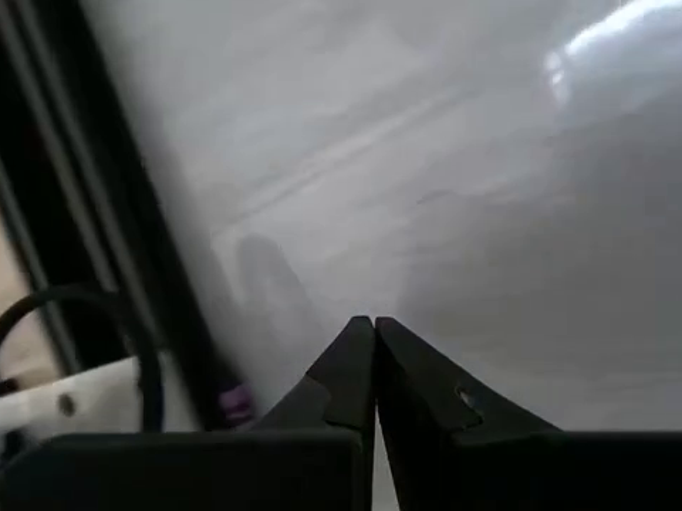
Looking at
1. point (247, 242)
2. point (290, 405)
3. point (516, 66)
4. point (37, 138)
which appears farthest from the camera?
point (37, 138)

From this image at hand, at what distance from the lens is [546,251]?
0.313 feet

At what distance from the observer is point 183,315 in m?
0.15

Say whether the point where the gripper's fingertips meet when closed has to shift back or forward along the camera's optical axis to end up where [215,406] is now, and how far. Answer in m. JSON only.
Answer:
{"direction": "forward", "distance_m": 0.038}

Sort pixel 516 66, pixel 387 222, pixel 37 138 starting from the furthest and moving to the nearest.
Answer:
pixel 37 138
pixel 387 222
pixel 516 66

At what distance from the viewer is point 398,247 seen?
0.11 metres

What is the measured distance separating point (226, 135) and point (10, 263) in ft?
0.35

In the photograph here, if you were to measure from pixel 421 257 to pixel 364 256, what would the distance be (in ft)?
0.05

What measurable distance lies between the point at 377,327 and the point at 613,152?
0.06 m

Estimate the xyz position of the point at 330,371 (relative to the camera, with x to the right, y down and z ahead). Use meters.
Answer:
(-0.002, 0.019, 0.076)

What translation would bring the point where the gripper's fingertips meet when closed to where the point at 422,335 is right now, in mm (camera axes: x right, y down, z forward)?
(13, -1, 3)

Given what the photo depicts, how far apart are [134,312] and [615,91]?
14.3 cm

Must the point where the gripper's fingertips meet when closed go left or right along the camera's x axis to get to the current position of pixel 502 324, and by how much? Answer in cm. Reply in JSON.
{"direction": "right", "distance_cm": 2.9}

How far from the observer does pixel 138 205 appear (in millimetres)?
152

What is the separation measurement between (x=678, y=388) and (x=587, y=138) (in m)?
0.05

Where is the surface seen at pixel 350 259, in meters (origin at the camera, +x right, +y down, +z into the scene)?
(0.002, 0.001, 0.119)

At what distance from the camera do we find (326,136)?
11.5cm

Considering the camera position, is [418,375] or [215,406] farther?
[215,406]

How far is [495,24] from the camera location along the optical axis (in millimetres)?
92

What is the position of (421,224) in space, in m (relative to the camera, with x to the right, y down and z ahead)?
(0.019, -0.007, 0.108)

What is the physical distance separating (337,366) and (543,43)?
7.2cm

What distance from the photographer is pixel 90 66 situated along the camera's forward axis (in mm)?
154

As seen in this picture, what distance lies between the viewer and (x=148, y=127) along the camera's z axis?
14.7 cm

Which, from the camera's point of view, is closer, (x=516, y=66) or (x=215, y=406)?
(x=516, y=66)

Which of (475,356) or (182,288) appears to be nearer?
(475,356)

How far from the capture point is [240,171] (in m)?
0.13

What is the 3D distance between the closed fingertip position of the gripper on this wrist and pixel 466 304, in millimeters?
24
